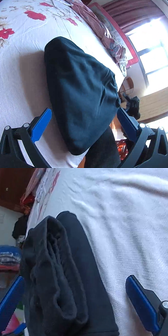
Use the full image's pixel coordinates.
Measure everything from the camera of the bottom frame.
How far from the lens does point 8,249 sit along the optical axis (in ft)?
4.577

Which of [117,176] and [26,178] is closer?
[117,176]

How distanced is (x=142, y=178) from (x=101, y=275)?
125 millimetres

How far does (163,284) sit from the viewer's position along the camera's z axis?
97 millimetres

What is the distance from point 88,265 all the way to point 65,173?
391 millimetres

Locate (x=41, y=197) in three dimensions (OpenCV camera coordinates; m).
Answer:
(-0.306, -0.393, 0.900)

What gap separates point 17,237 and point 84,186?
1.756 m

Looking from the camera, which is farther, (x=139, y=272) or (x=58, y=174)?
(x=58, y=174)

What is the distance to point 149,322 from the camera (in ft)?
0.233

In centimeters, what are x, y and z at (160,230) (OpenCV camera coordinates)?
(6.9, -1.7, 10.8)

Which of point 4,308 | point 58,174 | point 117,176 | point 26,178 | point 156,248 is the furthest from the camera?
point 26,178

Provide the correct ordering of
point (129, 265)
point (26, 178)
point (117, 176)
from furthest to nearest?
point (26, 178) > point (117, 176) > point (129, 265)

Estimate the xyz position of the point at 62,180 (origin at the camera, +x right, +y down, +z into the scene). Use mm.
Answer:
(-74, -250, 432)

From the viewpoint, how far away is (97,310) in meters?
0.130

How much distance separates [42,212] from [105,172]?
20.19 inches

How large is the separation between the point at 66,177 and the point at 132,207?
1.124 ft

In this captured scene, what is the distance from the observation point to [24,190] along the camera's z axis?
1650 millimetres

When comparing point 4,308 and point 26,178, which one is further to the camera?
point 26,178

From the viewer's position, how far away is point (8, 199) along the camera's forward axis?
1.663 meters

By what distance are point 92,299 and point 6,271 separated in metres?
1.577

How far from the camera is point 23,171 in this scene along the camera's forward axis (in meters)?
1.508

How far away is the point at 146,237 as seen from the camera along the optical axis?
4.69 inches

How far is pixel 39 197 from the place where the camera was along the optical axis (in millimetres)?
966
